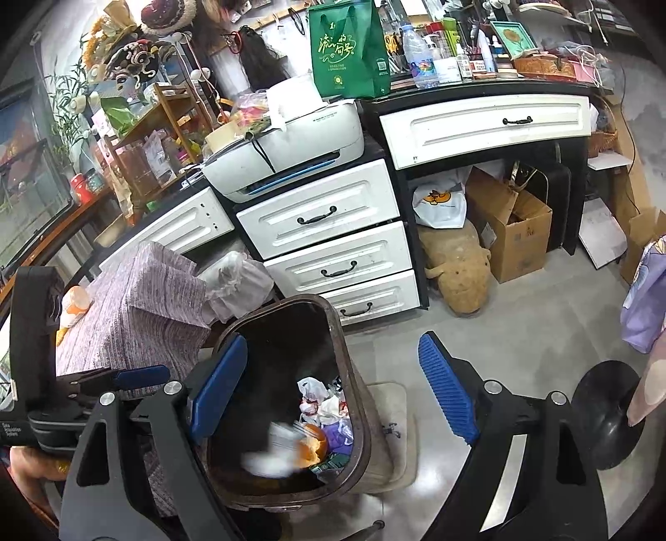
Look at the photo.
(1) Which is farther out, the blurred white wrapper @ (271, 454) or the spot at pixel (226, 85)? Tell me briefly.
Solution: The more distant is the spot at pixel (226, 85).
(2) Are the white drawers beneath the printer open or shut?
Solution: Shut
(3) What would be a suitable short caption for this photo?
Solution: Robot gripper in a cluttered room
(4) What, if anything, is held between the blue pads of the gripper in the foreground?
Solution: Nothing; the jaws are open
(5) Estimate the distance between the camera and the point @ (358, 416). Tell me briefly.
Solution: 221 mm.
(6) Distance of the spot at pixel (294, 347) from the lens? Tell me briefly.
Solution: About 456 mm from the camera.
(7) What distance is the spot at pixel (358, 291) from the camera at? Tell me briefly.
Solution: The camera is 821 mm from the spot at pixel (358, 291).
